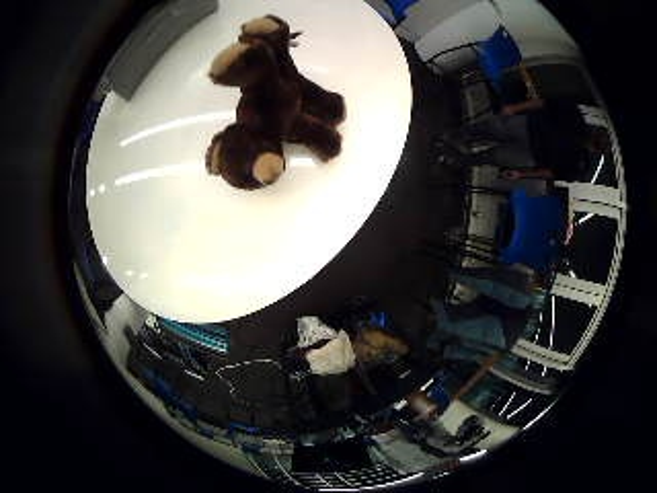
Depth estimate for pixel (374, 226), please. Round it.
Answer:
~46 inches.
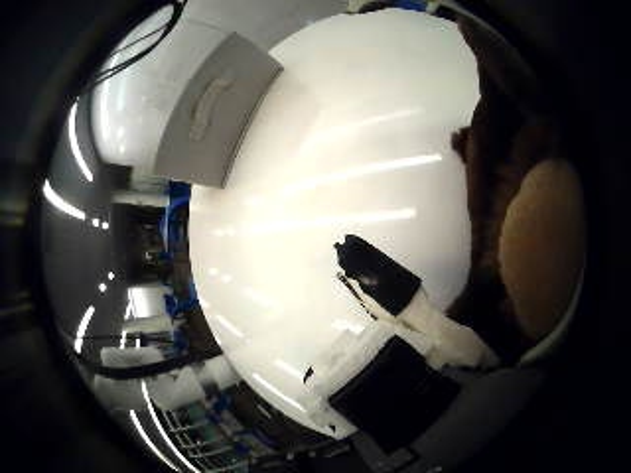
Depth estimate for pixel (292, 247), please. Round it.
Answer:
~6 inches.
